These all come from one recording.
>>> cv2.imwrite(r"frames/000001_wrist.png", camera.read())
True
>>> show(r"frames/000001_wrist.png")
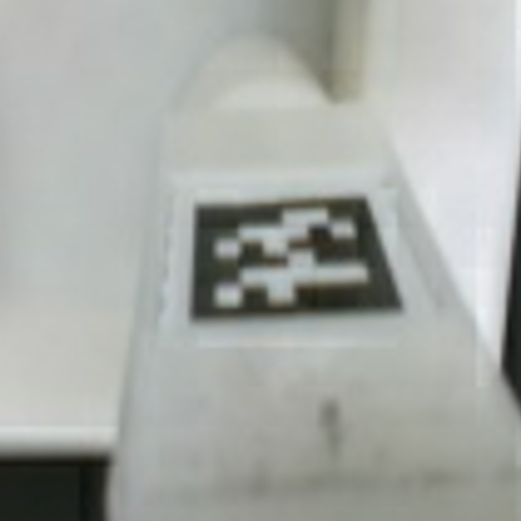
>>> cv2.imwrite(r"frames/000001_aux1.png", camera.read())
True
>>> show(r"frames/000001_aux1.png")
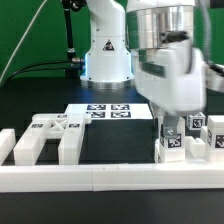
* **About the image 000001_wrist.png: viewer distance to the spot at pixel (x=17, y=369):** 0.13 m.
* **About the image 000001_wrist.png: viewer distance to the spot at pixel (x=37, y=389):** 0.12 m.
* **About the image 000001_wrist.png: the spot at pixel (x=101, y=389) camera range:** 0.12 m.
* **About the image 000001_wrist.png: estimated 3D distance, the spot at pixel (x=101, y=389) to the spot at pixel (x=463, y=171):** 0.06 m.
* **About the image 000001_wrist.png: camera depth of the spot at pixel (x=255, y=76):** 0.13 m.
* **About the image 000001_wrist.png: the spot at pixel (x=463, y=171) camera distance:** 0.12 m.
